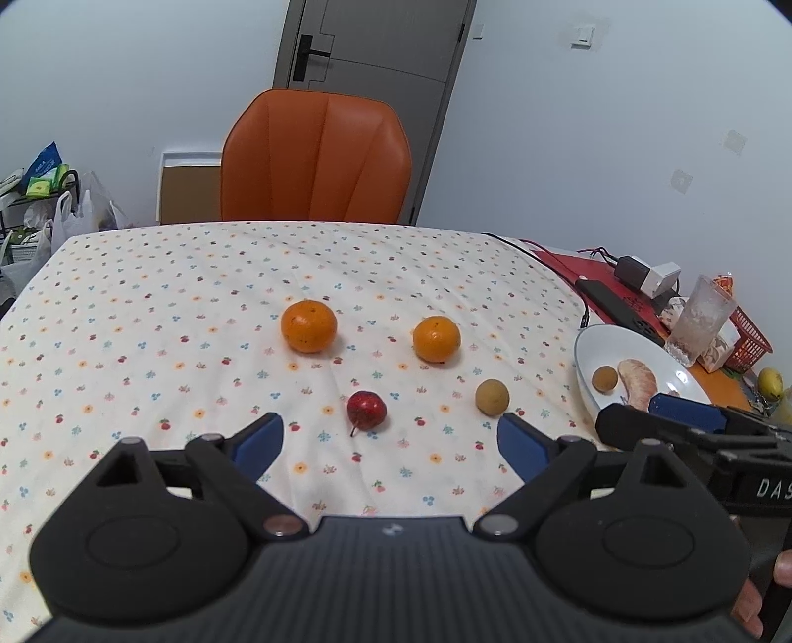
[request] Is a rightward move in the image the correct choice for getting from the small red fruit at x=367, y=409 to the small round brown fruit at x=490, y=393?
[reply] yes
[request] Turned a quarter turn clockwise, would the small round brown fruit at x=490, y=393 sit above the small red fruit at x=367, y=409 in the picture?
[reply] no
